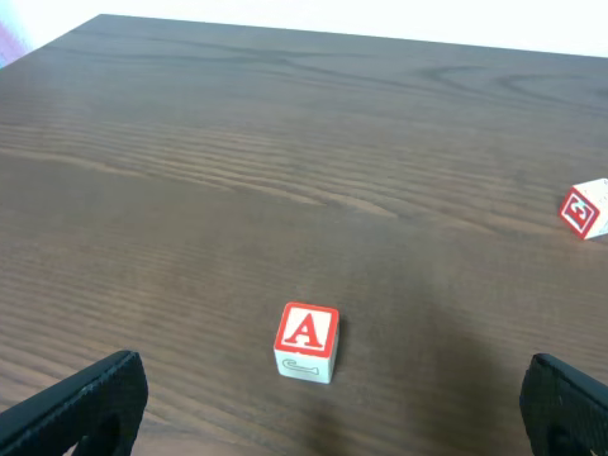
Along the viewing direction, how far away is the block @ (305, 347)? 21.2 cm.
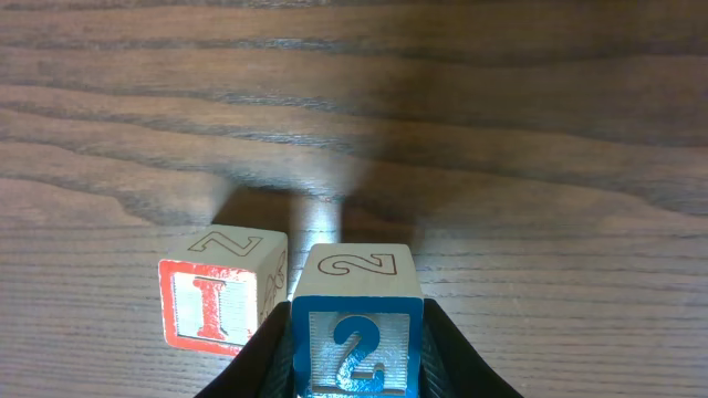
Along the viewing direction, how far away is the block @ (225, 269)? 10.1 cm.
